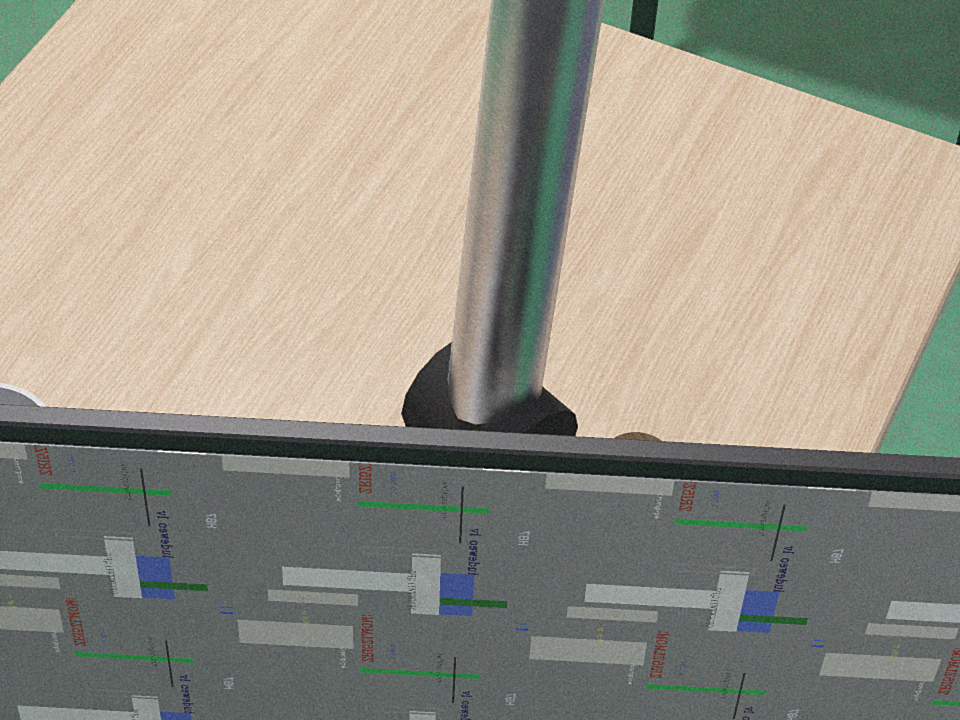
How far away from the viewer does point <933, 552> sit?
Roughly 68.4 cm.
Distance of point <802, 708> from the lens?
Point <802, 708> sits about 75.9 cm away.
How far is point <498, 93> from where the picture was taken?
91.2 cm from the camera.
